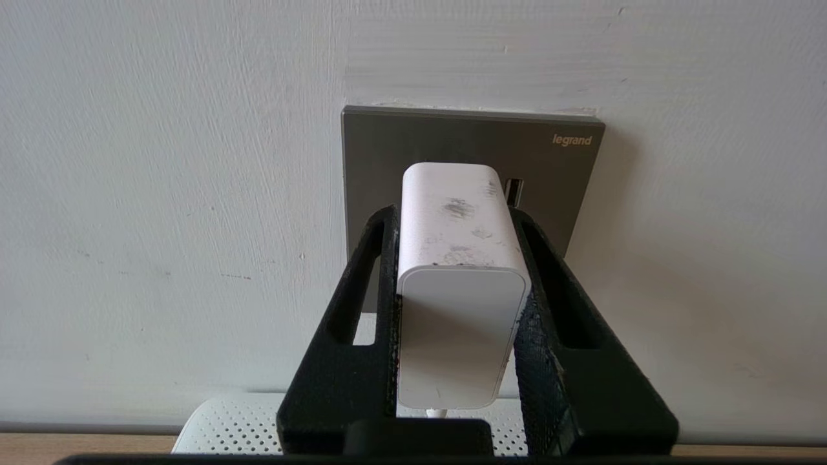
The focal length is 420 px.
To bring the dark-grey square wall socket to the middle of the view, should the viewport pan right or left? right
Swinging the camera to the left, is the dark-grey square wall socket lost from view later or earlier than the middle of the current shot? earlier
